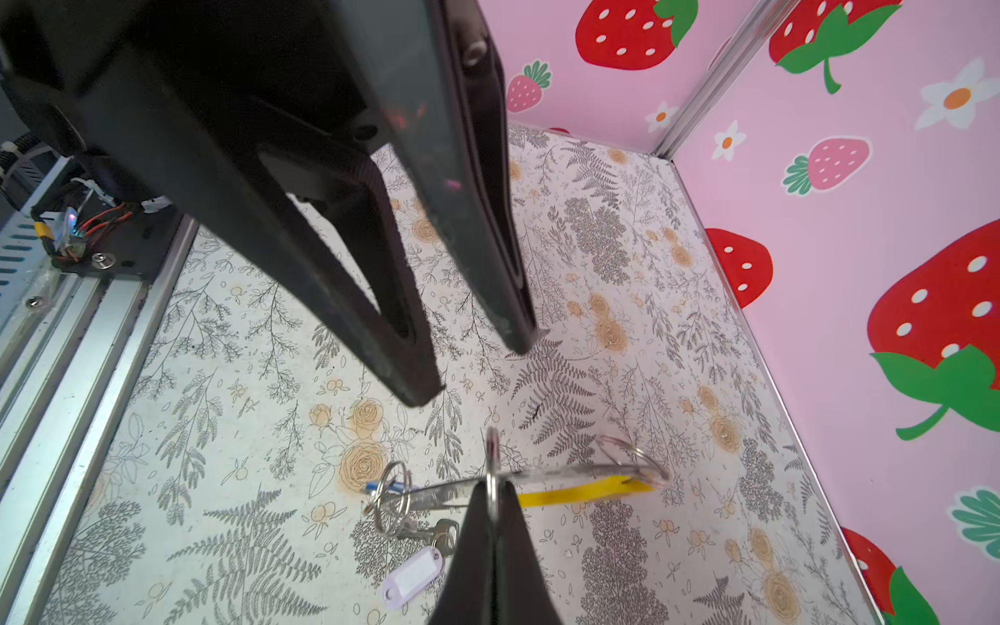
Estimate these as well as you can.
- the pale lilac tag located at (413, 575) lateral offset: 6cm left
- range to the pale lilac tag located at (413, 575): 27cm
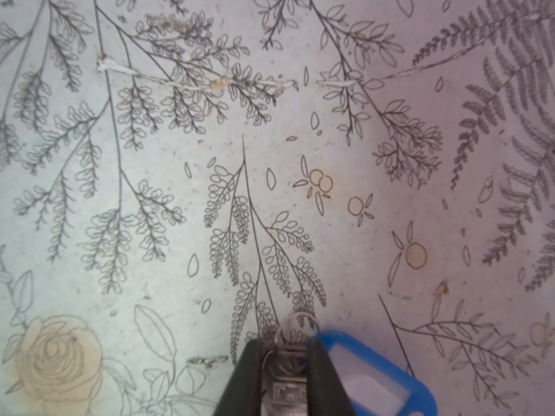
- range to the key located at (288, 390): 10cm
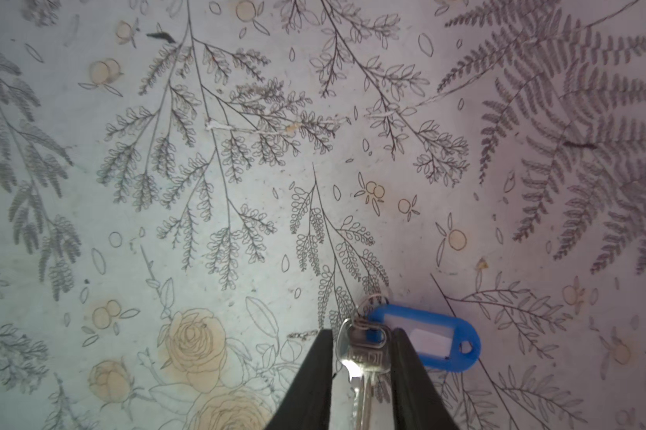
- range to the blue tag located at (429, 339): 11cm
